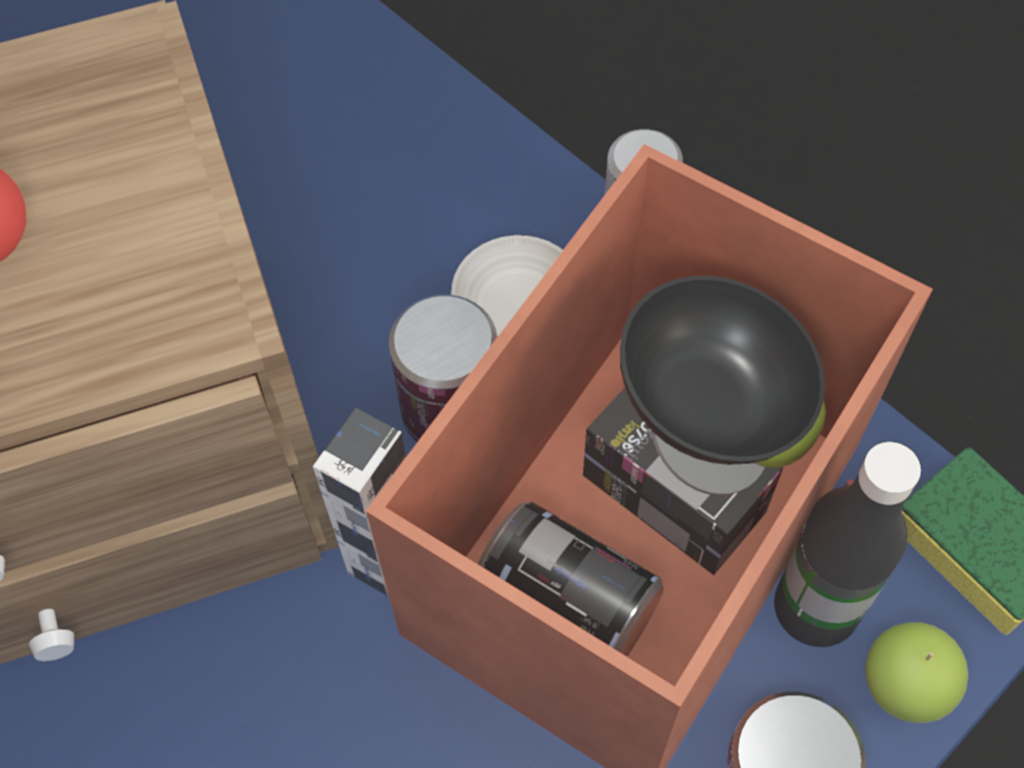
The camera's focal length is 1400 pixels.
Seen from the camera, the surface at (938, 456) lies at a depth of 102.8 cm.
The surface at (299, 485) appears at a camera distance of 101.0 cm.
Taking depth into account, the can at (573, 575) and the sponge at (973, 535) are 28.1 cm apart.
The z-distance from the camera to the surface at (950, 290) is 189.4 cm.
